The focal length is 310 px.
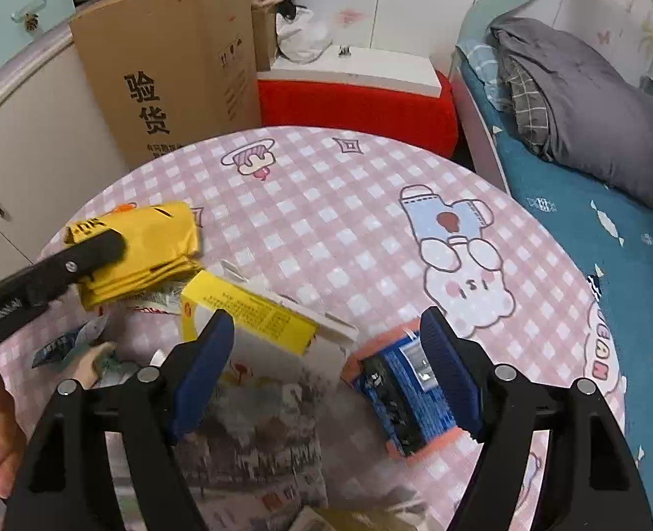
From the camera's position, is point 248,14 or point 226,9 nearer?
point 226,9

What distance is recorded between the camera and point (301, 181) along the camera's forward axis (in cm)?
25.1

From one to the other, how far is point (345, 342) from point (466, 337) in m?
0.104

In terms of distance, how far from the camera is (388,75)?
3.077 ft

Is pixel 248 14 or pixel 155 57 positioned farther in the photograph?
pixel 248 14

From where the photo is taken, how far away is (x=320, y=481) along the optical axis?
0.383ft

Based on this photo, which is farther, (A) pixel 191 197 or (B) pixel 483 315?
(A) pixel 191 197

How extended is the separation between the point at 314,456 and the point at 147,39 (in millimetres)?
829

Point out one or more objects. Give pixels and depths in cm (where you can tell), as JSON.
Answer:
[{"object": "grey blanket", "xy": [589, 95]}, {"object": "tall cardboard box", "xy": [171, 60], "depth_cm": 55.0}, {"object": "blue snack packet", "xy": [400, 399], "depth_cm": 15.4}]

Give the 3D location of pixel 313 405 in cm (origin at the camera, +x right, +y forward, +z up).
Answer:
(-0.6, 13.0, -6.4)

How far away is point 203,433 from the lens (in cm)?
10.9

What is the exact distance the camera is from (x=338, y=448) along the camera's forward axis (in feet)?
0.513

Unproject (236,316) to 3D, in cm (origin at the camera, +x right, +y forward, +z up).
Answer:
(-4.4, 14.7, -2.6)

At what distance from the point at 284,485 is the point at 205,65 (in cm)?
78.2

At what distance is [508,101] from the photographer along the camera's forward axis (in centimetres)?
78.9

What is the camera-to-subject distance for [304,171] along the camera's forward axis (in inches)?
10.08

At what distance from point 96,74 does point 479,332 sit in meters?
1.020

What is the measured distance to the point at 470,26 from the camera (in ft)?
2.869
